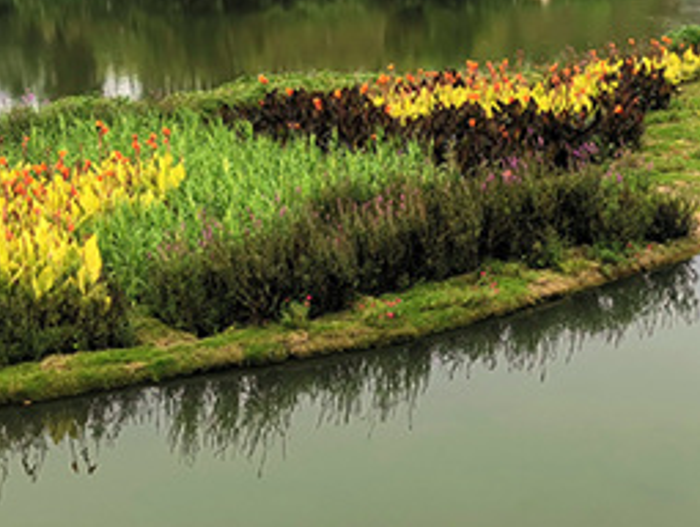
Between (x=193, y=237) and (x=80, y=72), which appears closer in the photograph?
(x=193, y=237)

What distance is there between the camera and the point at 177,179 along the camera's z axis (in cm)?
881

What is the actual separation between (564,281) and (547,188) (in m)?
1.02

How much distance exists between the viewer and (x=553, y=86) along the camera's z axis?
40.5 ft

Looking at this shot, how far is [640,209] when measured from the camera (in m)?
8.60

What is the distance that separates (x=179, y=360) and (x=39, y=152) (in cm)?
457

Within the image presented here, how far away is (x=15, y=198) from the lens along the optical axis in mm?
8283

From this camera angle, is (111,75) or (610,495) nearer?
(610,495)

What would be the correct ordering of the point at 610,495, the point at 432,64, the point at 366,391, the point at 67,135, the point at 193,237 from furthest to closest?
1. the point at 432,64
2. the point at 67,135
3. the point at 193,237
4. the point at 366,391
5. the point at 610,495

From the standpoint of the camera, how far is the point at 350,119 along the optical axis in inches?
418

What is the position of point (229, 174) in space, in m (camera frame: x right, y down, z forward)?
(-1.05, -0.80, 9.12)

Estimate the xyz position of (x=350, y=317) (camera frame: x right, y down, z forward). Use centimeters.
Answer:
(1, 36, 738)

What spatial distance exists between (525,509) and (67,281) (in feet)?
11.6

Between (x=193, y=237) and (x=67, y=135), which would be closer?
(x=193, y=237)

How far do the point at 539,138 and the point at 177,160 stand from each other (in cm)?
350

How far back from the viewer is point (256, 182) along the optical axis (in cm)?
889

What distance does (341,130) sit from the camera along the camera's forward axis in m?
10.5

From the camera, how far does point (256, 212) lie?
26.7 ft

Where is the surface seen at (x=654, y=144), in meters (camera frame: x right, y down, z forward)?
(3.51, -1.37, 11.57)

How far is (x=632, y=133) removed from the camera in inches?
438

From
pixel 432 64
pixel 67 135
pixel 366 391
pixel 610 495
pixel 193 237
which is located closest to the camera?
pixel 610 495

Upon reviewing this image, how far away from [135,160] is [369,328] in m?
3.44

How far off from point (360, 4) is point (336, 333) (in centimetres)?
3016
